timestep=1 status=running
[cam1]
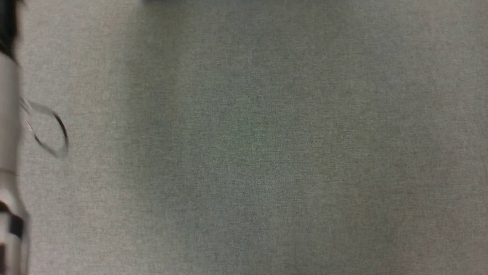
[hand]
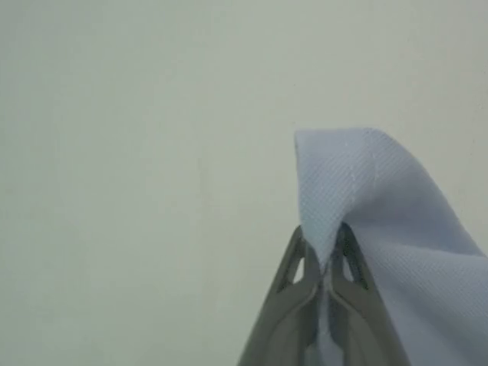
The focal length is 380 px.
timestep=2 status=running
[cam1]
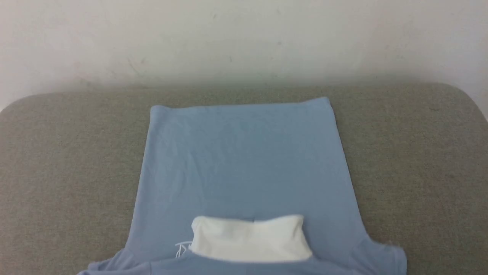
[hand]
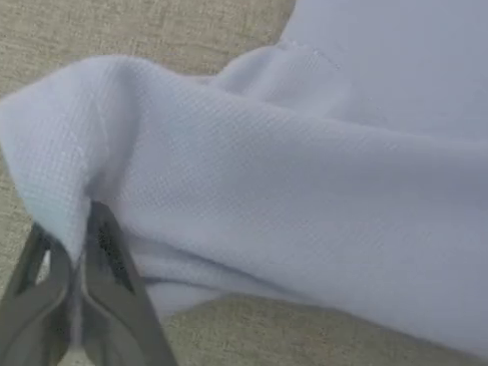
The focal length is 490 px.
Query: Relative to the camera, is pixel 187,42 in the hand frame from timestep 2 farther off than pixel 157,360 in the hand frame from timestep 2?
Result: yep
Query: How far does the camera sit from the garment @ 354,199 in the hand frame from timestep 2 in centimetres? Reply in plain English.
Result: Somewhere near 13.8 cm.
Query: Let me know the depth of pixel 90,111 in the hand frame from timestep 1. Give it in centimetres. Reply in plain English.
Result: The camera is 36.5 cm from pixel 90,111 in the hand frame from timestep 1.
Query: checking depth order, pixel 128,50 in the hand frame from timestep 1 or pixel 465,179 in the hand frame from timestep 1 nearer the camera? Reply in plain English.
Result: That's pixel 465,179 in the hand frame from timestep 1.
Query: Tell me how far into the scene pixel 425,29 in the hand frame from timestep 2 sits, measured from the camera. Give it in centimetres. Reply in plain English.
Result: Pixel 425,29 in the hand frame from timestep 2 sits about 17.6 cm away.
